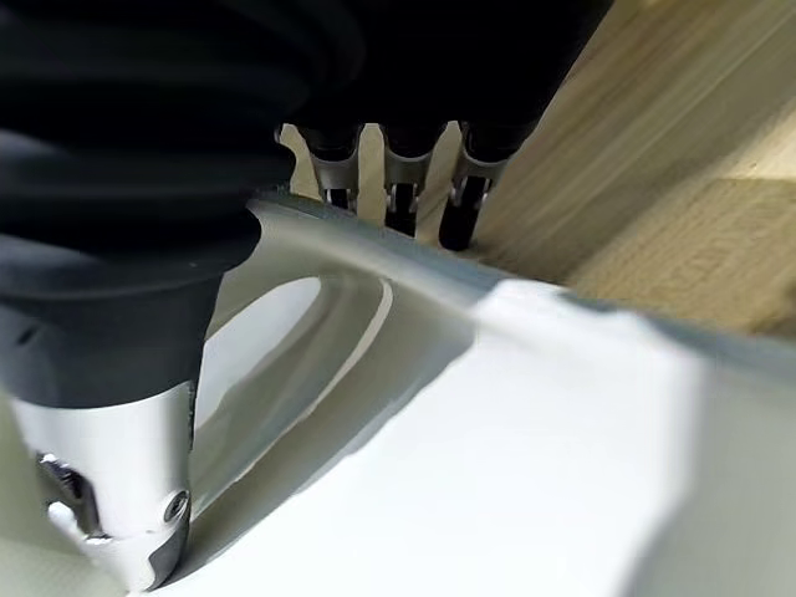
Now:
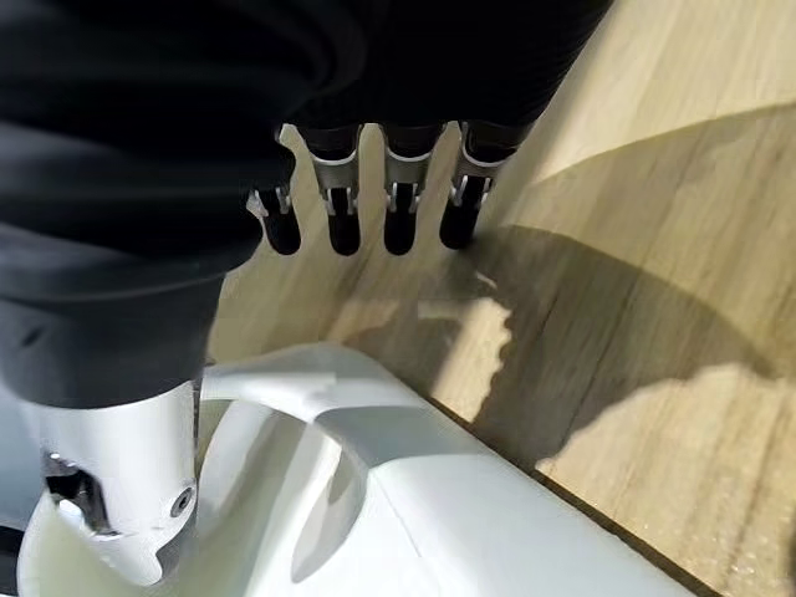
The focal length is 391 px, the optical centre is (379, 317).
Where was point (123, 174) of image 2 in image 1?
on the gripper
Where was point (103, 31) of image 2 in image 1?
on the gripper
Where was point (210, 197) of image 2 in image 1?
on the gripper
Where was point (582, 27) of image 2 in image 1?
on the gripper
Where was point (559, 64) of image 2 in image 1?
on the gripper
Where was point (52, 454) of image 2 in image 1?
on the gripper
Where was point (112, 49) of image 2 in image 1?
on the gripper
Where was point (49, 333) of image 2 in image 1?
on the gripper
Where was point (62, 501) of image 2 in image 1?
on the gripper
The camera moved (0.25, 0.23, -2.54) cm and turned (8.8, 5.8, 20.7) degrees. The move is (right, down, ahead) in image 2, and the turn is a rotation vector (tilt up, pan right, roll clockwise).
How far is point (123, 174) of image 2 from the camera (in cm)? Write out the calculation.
In image 1: it moves with the camera, so can't triangulate
Depth by eye ≈ 4.5 cm
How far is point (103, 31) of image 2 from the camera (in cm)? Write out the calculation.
In image 1: it moves with the camera, so can't triangulate
Depth by eye ≈ 3.9 cm
